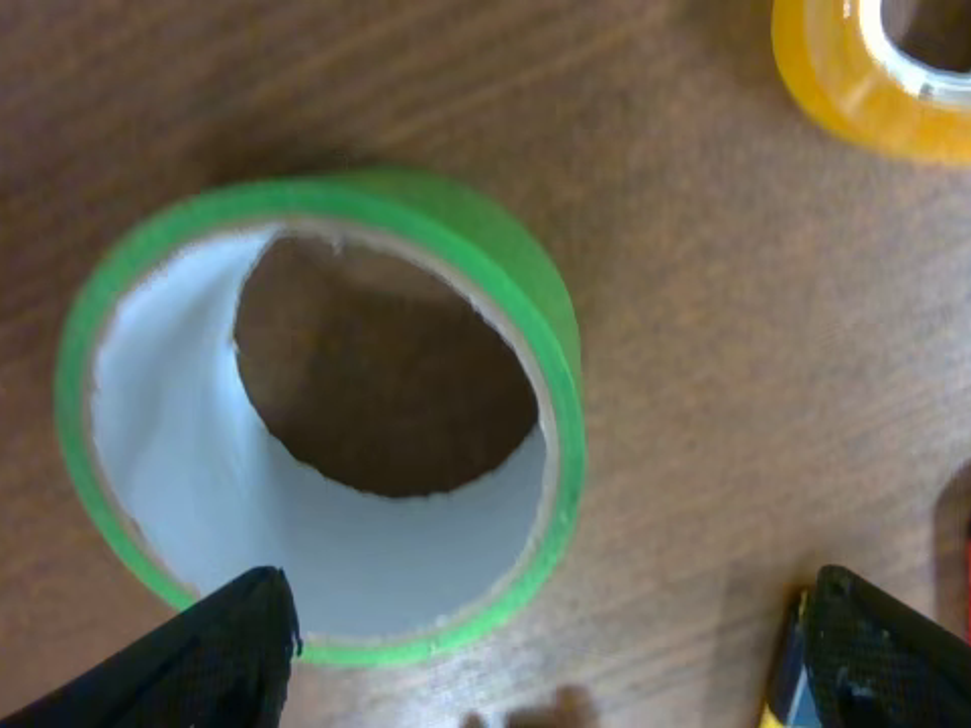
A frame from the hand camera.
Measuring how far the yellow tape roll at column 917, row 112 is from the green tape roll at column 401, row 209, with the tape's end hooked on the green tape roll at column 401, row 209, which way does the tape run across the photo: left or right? right
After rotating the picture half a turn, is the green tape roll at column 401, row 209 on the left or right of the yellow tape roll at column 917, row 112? right
